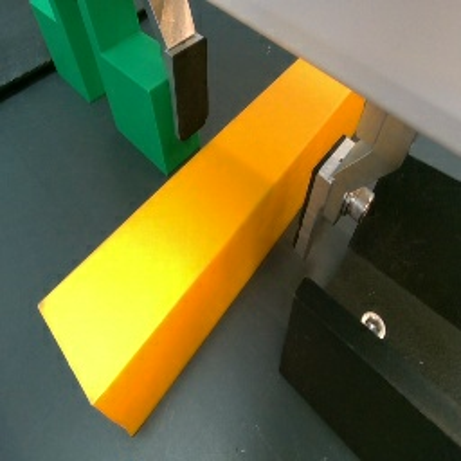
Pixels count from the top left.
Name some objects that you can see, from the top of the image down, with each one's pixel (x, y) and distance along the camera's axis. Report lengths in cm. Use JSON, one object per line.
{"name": "green block", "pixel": [63, 31], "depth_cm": 19.5}
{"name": "green block", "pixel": [132, 71], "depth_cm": 15.5}
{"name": "yellow rectangular block", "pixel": [126, 321], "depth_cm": 9.2}

